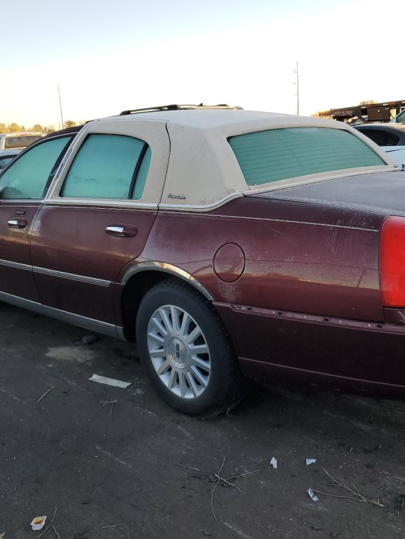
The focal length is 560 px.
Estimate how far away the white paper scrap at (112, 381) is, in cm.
374.9
